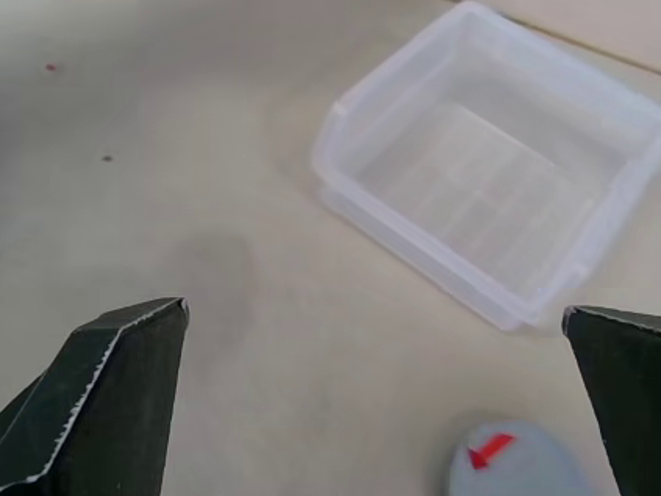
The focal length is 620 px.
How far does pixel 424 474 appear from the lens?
18.5cm

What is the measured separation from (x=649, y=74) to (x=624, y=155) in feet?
0.234

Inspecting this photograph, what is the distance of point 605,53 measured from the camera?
329 mm

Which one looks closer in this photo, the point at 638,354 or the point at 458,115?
the point at 638,354

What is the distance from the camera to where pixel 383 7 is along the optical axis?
0.323m

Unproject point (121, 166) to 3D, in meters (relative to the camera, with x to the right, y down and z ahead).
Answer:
(-0.079, -0.031, 0.234)

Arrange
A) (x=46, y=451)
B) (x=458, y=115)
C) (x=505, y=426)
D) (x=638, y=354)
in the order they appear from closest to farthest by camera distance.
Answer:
(x=46, y=451)
(x=638, y=354)
(x=505, y=426)
(x=458, y=115)

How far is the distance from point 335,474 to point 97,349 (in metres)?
0.125

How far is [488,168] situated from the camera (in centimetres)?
26.5

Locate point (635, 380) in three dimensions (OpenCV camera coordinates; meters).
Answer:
(0.042, 0.018, 0.083)

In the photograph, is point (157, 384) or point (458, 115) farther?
point (458, 115)

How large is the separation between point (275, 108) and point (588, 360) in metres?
0.196

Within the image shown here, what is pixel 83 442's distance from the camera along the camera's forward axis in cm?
6.3

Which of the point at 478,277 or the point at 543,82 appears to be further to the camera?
the point at 543,82

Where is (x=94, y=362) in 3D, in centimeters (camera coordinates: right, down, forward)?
(-2.7, 1.3, 7.1)

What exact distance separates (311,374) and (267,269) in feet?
0.138

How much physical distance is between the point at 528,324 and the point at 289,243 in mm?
92

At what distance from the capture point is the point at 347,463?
184mm

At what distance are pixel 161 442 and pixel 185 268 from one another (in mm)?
128

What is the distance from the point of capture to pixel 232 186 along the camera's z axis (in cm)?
23.7

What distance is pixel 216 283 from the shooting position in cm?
21.2

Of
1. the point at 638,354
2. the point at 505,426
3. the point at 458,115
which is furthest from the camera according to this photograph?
the point at 458,115

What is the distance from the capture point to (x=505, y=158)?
0.269m
